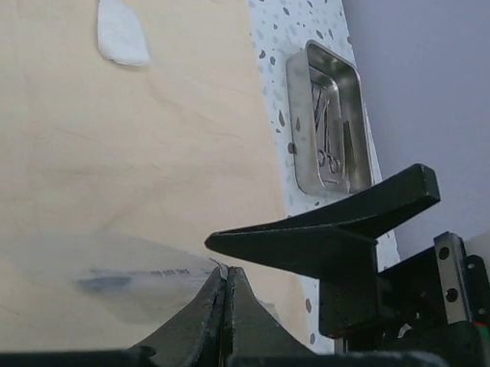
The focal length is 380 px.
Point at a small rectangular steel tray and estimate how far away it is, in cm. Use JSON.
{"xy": [326, 106], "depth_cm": 64.9}
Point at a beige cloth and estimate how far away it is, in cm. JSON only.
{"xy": [63, 143], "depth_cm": 32.2}
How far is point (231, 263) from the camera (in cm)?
43.8
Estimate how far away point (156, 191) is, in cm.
38.0
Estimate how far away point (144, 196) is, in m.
0.369
